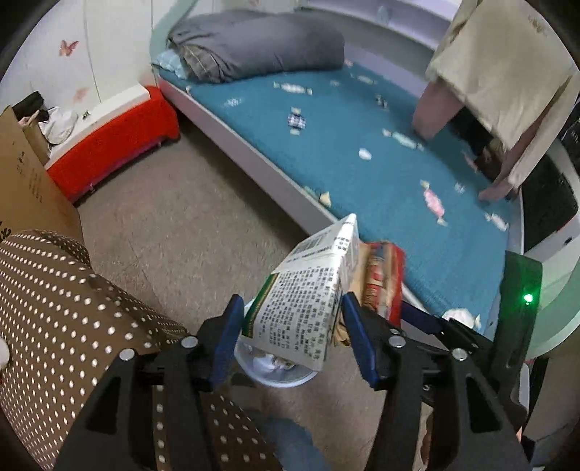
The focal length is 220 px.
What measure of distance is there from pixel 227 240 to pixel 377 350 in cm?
87.5

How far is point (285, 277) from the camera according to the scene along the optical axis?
0.453 ft

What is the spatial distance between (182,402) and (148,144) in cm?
134.4

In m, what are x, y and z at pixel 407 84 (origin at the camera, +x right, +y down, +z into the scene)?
(0.746, -1.013, 1.025)

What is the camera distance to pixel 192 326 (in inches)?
28.10

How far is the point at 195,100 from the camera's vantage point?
0.716 metres

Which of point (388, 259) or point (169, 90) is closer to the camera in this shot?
point (388, 259)

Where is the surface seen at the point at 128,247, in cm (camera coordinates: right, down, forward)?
(-72.8, 2.5, 79.8)

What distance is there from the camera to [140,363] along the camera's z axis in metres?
0.060

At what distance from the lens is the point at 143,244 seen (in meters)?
0.819

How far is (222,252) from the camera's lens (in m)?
0.864

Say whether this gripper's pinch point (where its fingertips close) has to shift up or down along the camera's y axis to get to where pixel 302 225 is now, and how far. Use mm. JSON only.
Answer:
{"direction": "up", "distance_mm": 82}

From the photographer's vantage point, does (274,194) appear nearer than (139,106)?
Yes

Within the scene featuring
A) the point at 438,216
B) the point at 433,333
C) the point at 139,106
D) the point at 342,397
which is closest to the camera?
the point at 433,333

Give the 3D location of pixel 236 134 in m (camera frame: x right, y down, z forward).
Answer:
(-0.172, -0.335, 0.624)

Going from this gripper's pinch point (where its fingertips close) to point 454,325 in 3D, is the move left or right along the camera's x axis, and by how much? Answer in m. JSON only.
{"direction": "right", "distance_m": 0.161}

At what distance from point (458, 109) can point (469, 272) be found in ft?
1.722

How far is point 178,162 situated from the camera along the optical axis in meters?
1.055

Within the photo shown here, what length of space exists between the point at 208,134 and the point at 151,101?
0.470 m

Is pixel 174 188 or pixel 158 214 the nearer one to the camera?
pixel 158 214

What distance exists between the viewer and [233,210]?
0.961m

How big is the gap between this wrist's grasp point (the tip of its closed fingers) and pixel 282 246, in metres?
0.783

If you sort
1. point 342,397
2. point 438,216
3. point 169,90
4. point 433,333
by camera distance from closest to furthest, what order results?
point 433,333 → point 438,216 → point 342,397 → point 169,90

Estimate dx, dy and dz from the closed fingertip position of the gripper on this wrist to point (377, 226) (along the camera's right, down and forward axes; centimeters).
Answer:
(19.9, -7.1, 35.5)

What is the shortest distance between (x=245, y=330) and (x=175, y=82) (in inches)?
46.78

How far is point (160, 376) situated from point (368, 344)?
80mm

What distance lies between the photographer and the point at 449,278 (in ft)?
1.439
